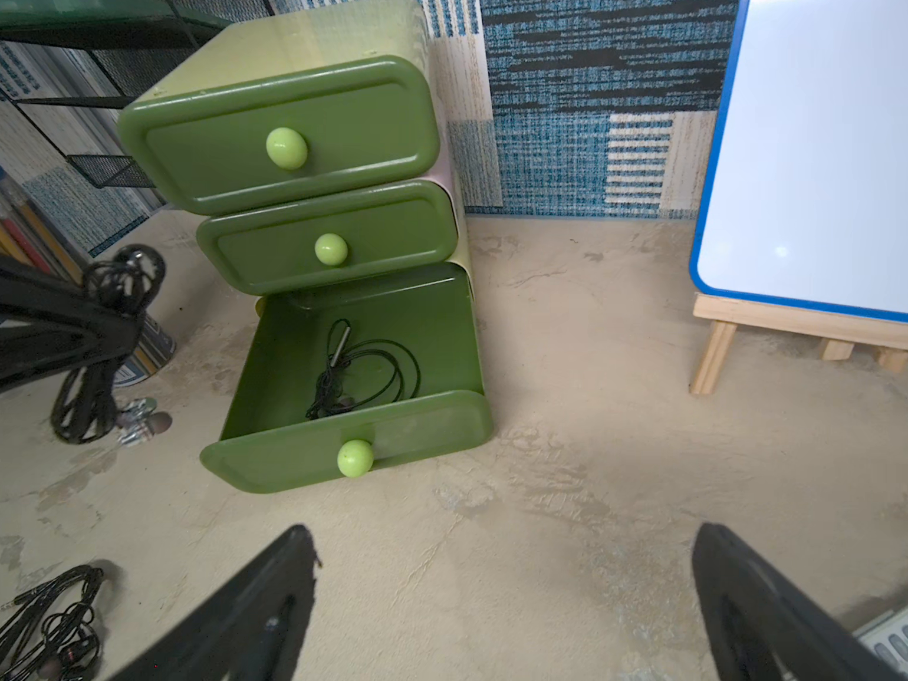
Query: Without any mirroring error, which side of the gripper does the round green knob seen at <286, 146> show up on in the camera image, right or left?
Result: Left.
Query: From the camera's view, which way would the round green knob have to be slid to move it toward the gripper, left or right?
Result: Right.
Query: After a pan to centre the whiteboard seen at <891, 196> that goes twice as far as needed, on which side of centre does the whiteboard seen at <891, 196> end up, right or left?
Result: Left.
